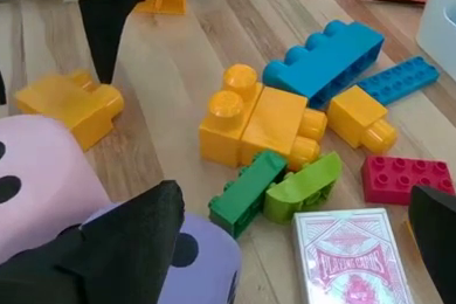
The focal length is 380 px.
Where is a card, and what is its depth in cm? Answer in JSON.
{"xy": [356, 288], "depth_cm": 23.4}
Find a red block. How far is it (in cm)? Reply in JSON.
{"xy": [392, 173], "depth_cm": 29.0}
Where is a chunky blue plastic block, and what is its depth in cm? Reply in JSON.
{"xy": [322, 67], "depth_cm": 34.4}
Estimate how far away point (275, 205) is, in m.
0.26
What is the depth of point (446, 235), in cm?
8.8
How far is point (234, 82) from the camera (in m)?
0.29
